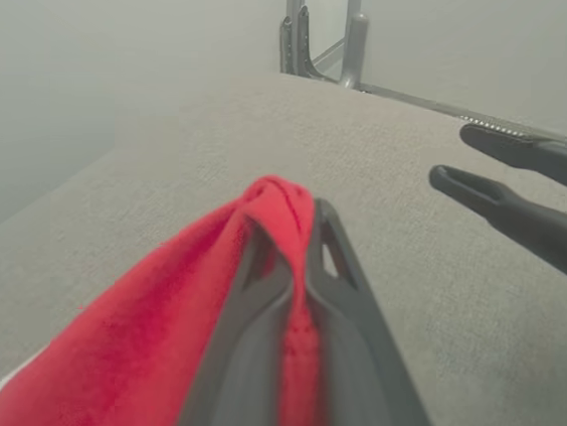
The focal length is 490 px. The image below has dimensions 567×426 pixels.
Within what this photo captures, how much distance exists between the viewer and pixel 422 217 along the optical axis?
42.6cm

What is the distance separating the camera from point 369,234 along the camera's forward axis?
0.404 meters

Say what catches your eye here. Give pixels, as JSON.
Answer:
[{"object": "red cloth", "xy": [116, 399]}]

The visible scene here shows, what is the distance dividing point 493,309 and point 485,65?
68.7 cm

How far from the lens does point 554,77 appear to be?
0.836 metres

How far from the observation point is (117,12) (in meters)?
0.719

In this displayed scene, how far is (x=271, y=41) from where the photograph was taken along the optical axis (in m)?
1.067

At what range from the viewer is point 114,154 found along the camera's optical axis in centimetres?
49.8

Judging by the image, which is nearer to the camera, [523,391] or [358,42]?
[523,391]

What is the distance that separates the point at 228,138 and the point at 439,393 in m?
0.325

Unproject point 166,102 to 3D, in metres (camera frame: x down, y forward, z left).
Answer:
(-0.199, 0.882, 0.208)

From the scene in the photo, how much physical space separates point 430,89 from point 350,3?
24.1 cm

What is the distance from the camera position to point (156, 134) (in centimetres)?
53.1

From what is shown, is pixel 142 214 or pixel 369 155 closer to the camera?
pixel 142 214

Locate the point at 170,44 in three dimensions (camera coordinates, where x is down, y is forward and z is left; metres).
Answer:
(-0.288, 0.835, 0.192)

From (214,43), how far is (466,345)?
76.6 centimetres

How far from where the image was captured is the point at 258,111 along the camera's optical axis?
1.883ft

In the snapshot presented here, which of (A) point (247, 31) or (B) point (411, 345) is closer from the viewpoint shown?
(B) point (411, 345)
